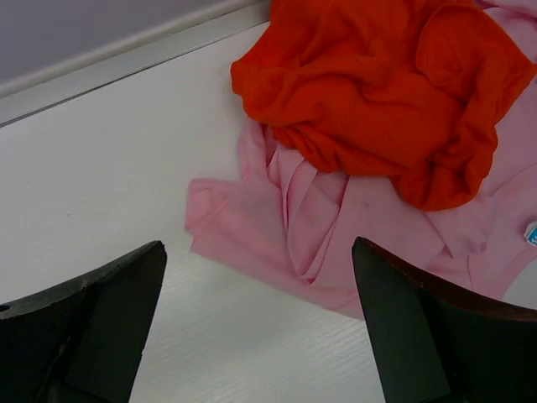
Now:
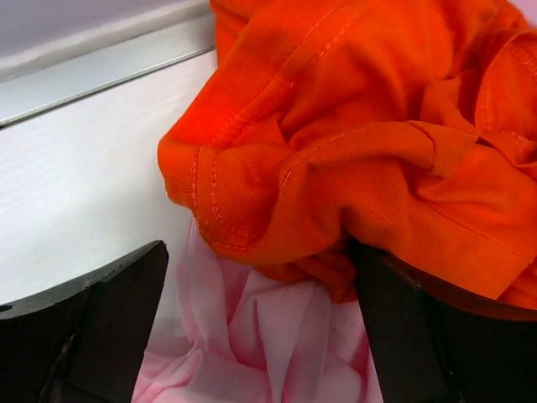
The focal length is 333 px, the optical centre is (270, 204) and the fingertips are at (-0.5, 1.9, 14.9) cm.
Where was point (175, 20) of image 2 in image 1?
[247, 4]
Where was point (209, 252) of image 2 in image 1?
[260, 129]
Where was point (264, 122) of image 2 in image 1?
[292, 59]
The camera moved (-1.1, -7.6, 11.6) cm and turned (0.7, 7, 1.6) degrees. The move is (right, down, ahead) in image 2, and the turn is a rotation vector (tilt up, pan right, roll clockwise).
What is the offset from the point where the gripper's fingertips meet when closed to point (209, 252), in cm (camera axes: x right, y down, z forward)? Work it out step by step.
Match in image 1: (260, 129)
Lens distortion: small
Corrected for the turn = (260, 129) rotated by (-0.7, -7, -1.6) degrees = (217, 133)
Disparity in y = 133 - 252 = -119 px
Pixels from centre = 133 - 204 = -71 px
Depth = (focal length * move down - pixels from centre * move ahead) / disparity = (333 * (-7.6) - (-71) * 11.6) / (-119) = (-2530.8 - (-823.6)) / (-119) = -1707.2 / (-119) = 14.3 cm
Right of the camera = (x - centre x) * depth / focal length = (209 - 270) * 14.3 / 333 = -2.6 cm
Down from the camera = (y - centre y) * depth / focal length = (252 - 204) * 14.3 / 333 = 2.1 cm
From the fingertips = (right, down, depth) - fingertips = (-2.6, 2.1, 14.3) - (-0.5, 1.9, 14.9) = (-2.1, 0.2, -0.6) cm
Between the fingers? maybe
